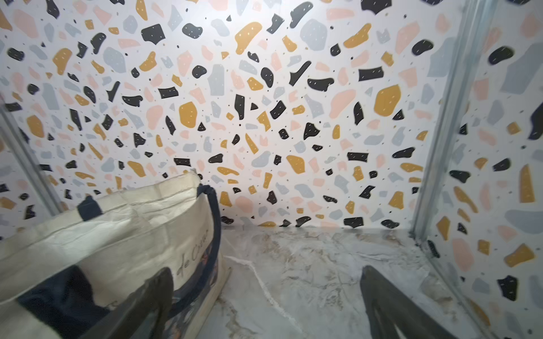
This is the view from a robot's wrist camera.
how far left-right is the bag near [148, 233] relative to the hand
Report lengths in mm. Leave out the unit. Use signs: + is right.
-135

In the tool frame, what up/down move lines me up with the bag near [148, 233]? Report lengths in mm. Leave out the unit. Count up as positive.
-69

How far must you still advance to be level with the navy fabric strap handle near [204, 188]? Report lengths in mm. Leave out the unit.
177

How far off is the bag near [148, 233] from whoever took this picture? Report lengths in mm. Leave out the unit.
214

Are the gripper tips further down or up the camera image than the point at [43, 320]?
up

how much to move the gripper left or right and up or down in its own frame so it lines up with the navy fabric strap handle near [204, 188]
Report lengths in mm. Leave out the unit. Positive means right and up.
-96, -64

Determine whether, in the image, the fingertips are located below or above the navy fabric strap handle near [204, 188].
below

